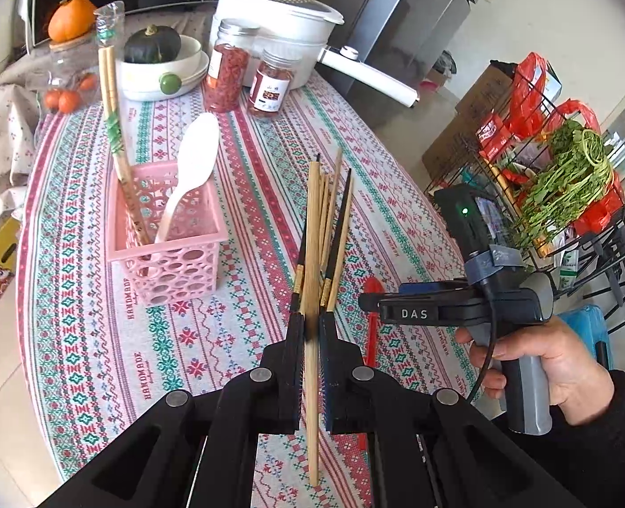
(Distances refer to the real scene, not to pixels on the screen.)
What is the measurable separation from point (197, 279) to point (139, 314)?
0.236 ft

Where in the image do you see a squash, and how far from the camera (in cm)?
(152, 45), 26.4 cm

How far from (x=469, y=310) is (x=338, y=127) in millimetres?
411

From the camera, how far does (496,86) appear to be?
74.7 cm

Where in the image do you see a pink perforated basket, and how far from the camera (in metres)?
(174, 258), 0.165 metres

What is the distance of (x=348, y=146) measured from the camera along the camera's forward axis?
444 mm

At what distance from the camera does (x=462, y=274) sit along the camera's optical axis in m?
0.369

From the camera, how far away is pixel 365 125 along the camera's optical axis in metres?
0.504

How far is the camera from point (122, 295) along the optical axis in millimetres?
206

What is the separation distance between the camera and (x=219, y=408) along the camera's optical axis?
0.062 meters

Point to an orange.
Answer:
(72, 18)

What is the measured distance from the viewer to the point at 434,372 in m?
0.271

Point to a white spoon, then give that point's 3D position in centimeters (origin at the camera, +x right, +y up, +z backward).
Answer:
[190,174], at (-8.6, 5.6, -17.3)

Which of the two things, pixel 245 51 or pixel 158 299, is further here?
pixel 245 51

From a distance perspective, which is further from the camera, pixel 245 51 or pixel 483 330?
pixel 245 51

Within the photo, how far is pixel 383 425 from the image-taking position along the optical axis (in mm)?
57

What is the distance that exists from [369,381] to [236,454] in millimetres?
44

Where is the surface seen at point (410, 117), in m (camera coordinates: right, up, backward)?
(0.631, 0.874, -1.519)

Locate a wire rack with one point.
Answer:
[514,202]

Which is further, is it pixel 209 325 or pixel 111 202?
pixel 209 325

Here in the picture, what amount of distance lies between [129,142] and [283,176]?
0.736 feet

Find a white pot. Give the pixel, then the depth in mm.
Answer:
[285, 27], 320 mm

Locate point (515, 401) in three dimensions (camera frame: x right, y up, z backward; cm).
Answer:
(16.4, -12.0, -15.0)
